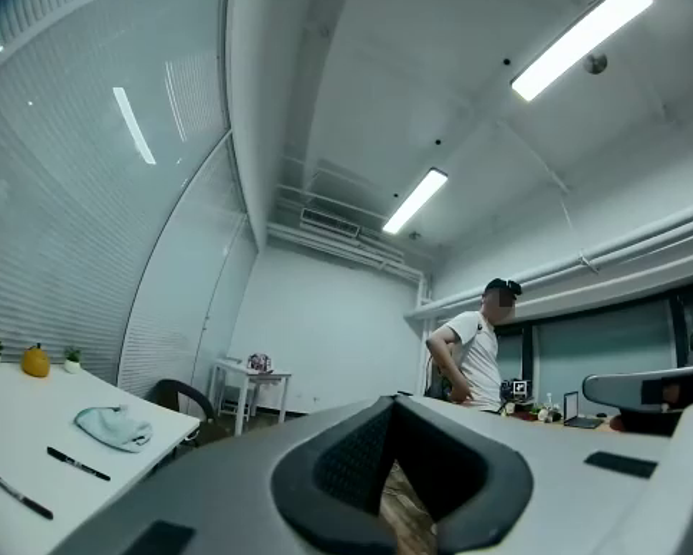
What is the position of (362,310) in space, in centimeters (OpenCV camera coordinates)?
(26.1, 56.6, 367.0)

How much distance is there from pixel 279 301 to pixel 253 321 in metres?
0.48

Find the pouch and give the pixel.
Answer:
(114, 426)

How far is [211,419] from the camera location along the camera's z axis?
141.6cm

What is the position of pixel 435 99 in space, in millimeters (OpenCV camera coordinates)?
(771, -1739, 1637)

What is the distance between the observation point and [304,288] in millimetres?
3516

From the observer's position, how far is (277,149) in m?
2.46

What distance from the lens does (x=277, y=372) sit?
2.48 m

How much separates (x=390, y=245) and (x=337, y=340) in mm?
1856

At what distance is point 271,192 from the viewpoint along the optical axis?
117.13 inches

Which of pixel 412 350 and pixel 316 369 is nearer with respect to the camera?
pixel 316 369

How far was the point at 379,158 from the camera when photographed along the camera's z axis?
8.185 ft

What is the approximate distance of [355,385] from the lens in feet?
10.63

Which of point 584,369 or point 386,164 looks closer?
point 584,369

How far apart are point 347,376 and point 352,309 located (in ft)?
3.62

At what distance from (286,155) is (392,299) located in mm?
2884

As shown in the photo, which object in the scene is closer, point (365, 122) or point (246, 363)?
point (365, 122)

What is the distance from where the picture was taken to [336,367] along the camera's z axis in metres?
3.25
